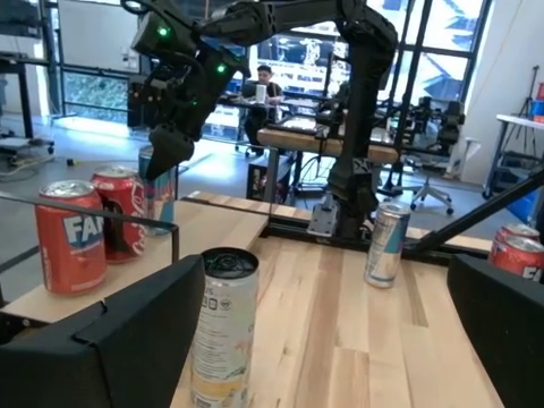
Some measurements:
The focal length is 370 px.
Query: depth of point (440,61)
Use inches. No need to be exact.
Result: 171 inches.
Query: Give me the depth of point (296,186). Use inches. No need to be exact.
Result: Maybe 133 inches.
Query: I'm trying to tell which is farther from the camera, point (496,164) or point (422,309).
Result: The more distant is point (496,164).
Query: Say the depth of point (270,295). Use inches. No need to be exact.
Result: Point (270,295) sits about 22 inches away.
